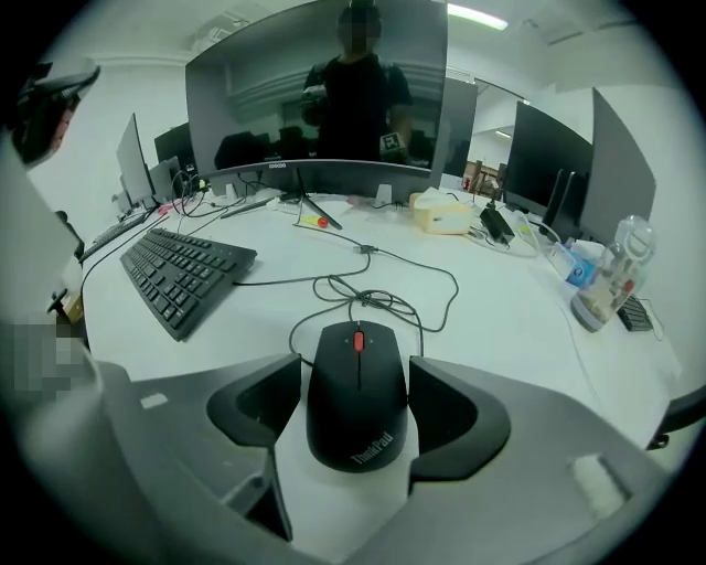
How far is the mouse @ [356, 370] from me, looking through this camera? 0.099 metres
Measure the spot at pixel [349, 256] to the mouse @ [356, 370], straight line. 0.157 metres
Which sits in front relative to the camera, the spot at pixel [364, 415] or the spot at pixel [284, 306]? The spot at pixel [364, 415]
